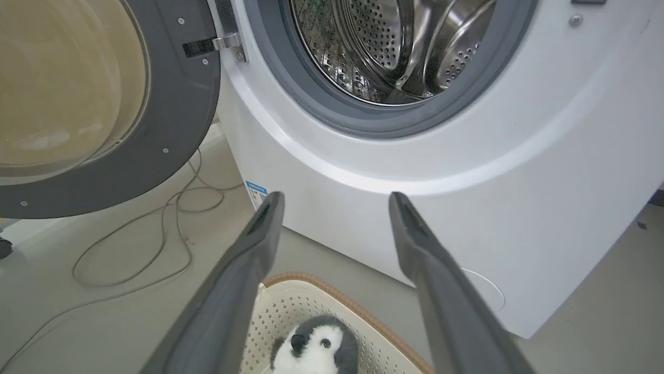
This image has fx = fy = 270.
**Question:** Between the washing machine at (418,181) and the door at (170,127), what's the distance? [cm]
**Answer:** 37.9 centimetres

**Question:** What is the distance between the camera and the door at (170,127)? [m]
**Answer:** 0.403 metres

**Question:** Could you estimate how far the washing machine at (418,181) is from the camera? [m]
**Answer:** 0.357 metres

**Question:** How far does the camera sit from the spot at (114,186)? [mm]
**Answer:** 412 millimetres

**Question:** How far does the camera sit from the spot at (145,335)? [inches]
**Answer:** 19.6 inches

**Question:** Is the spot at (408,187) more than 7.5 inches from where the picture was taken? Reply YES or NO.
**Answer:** YES

